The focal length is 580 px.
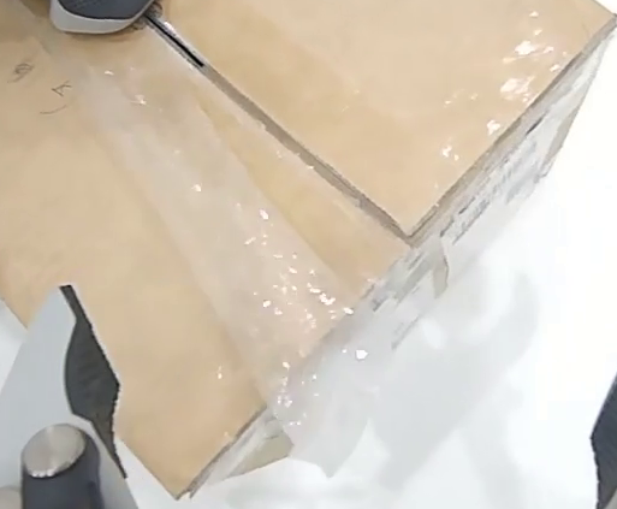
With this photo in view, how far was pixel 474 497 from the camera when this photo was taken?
0.333m

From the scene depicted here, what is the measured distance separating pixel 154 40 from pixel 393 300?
14.8cm

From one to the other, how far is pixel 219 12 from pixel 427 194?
4.66 inches

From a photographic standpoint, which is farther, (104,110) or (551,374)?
(551,374)

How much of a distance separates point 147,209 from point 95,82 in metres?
0.064

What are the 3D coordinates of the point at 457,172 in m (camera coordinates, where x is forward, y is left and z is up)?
(0.203, -0.053, 0.027)

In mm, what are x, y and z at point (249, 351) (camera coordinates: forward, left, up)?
(209, 19, -36)

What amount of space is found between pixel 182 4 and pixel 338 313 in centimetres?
14.8

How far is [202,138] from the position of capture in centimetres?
23.4

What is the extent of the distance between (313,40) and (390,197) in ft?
0.242

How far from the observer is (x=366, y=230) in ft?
0.684

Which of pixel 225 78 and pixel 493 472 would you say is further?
pixel 493 472

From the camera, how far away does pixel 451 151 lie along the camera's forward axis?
0.205 meters

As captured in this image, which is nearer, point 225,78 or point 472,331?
point 225,78

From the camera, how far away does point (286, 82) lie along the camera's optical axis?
22.8cm

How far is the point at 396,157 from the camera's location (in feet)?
0.690

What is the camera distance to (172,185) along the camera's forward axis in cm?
23.2

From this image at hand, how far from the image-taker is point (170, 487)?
0.682 ft

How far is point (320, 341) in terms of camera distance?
0.669ft

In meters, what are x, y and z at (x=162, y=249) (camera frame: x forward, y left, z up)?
(0.228, 0.053, 0.000)

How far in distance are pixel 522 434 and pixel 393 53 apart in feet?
0.774
